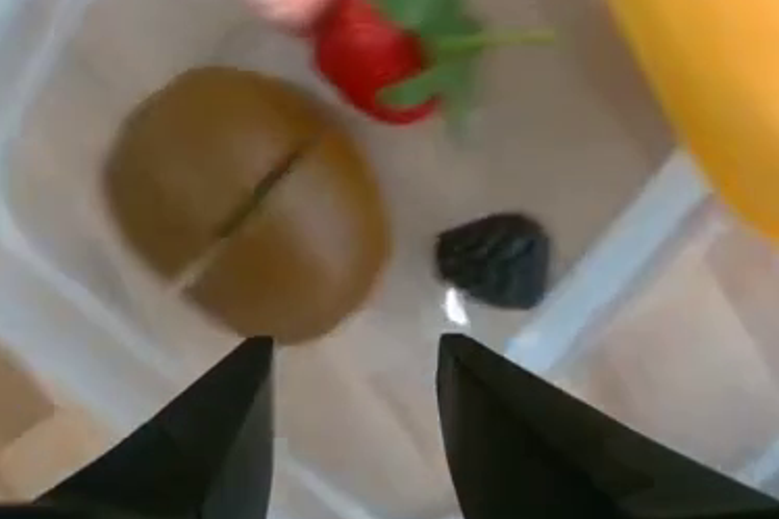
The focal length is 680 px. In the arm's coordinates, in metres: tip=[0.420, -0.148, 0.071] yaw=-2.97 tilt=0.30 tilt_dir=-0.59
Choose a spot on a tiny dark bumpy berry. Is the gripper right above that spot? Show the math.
Tiny dark bumpy berry: at (492, 253)
Where the gripper would land: (400, 276)
Offset right in the picture ≈ 0.022 m
Offset up in the picture ≈ 0.010 m
Picture right, in the arm's axes = (cos(yaw), sin(yaw)) = (cos(-2.97), sin(-2.97)) = (-0.985, -0.171)
Picture up, in the arm's axes = (-sin(yaw), cos(yaw)) = (0.171, -0.985)
Move = offset right * picture right + offset up * picture up = 0.022 * (-0.985, -0.171) + 0.010 * (0.171, -0.985) = (-0.020, -0.014) m
Goal = tip + move = (0.420, -0.148) + (-0.020, -0.014) = (0.400, -0.162) m
Distance to move = sqrt((-0.020)^2 + (-0.014)^2) = 0.024 m
Lined up (within 0.02 m)? 0.024 >= 0.02, so no
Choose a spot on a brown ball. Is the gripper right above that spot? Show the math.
Brown ball: at (242, 192)
Where the gripper would land: (400, 276)
Offset right in the picture ≈ -0.028 m
Offset up in the picture ≈ 0.025 m
Picture right, in the arm's axes = (cos(yaw), sin(yaw)) = (cos(-2.97), sin(-2.97)) = (-0.985, -0.171)
Picture up, in the arm's axes = (-sin(yaw), cos(yaw)) = (0.171, -0.985)
Move = offset right * picture right + offset up * picture up = -0.028 * (-0.985, -0.171) + 0.025 * (0.171, -0.985) = (0.032, -0.020) m
Goal = tip + move = (0.420, -0.148) + (0.032, -0.020) = (0.452, -0.168) m
Distance to move = sqrt(0.032^2 + (-0.020)^2) = 0.038 m
Lined up (within 0.02 m)? 0.038 >= 0.02, so no
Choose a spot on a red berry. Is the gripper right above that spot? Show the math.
Red berry: at (367, 51)
Where the gripper would land: (400, 276)
Offset right in the picture ≈ -0.005 m
Offset up in the picture ≈ 0.054 m
Picture right, in the arm's axes = (cos(yaw), sin(yaw)) = (cos(-2.97), sin(-2.97)) = (-0.985, -0.171)
Picture up, in the arm's axes = (-sin(yaw), cos(yaw)) = (0.171, -0.985)
Move = offset right * picture right + offset up * picture up = -0.005 * (-0.985, -0.171) + 0.054 * (0.171, -0.985) = (0.014, -0.052) m
Goal = tip + move = (0.420, -0.148) + (0.014, -0.052) = (0.434, -0.200) m
Distance to move = sqrt(0.014^2 + (-0.052)^2) = 0.054 m
Lined up (within 0.02 m)? 0.054 >= 0.02, so no
